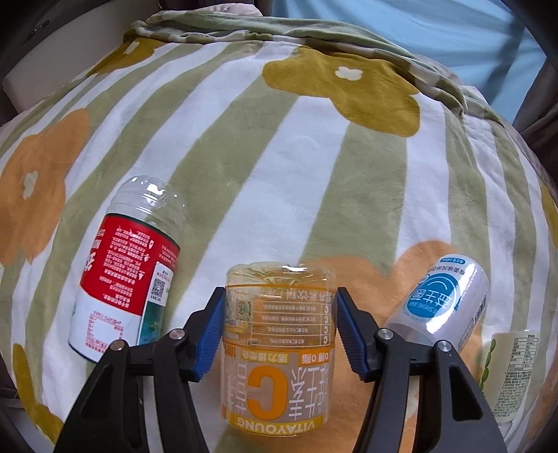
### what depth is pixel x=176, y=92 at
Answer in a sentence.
Pixel x=176, y=92 sits about 9.0 in away.

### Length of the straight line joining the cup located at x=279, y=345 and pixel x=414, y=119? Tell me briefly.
12.4 in

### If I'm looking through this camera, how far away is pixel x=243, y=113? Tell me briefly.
Maybe 8.5 in.

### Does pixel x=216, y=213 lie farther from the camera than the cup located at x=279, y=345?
yes

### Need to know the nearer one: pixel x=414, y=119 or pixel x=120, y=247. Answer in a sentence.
It's pixel x=120, y=247.

